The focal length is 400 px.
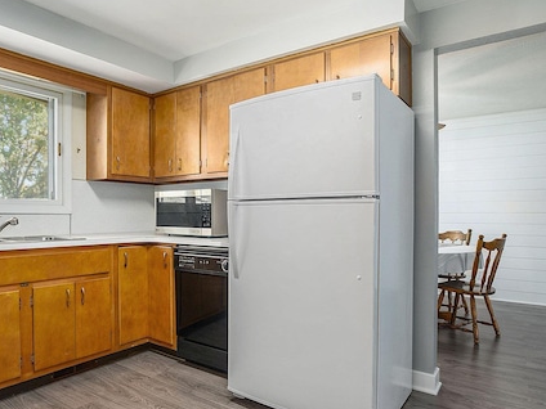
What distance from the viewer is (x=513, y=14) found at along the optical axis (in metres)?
2.53

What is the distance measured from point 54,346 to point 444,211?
5.54 metres

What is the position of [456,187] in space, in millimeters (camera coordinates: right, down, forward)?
(2687, -254, 6178)

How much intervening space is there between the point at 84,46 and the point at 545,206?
5.77 metres

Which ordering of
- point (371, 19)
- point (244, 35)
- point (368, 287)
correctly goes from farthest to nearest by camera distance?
point (244, 35) → point (371, 19) → point (368, 287)

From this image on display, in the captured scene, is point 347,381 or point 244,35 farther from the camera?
point 244,35

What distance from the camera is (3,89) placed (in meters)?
2.93

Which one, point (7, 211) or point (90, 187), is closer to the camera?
point (7, 211)

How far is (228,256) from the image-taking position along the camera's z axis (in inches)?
102

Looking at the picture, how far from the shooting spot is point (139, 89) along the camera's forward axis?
11.9 feet

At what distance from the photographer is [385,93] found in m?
2.12

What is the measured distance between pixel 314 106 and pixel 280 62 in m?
1.05

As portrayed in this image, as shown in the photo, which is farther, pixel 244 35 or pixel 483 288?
pixel 483 288

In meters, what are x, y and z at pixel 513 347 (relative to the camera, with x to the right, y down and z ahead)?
(2.07, 1.25, 3.66)

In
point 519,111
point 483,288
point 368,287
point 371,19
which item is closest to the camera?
point 368,287

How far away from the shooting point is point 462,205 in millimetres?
6118

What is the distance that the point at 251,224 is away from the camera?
236cm

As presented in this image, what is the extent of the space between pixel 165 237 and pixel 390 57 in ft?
6.91

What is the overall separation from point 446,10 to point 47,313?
3281mm

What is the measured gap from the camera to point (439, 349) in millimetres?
3613

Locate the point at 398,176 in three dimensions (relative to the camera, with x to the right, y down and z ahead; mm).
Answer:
(697, -155, 2320)

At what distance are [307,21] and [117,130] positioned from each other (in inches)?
71.3

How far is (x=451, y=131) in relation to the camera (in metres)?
6.21
